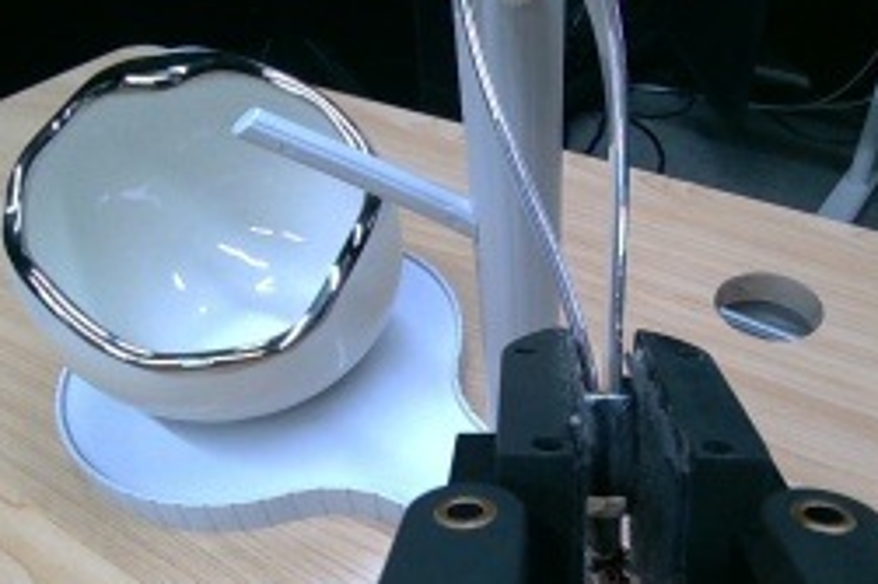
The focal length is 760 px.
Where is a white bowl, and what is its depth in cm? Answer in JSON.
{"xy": [208, 257], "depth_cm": 31.7}
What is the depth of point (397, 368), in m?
0.315
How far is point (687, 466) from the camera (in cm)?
7.8
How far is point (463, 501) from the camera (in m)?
0.076
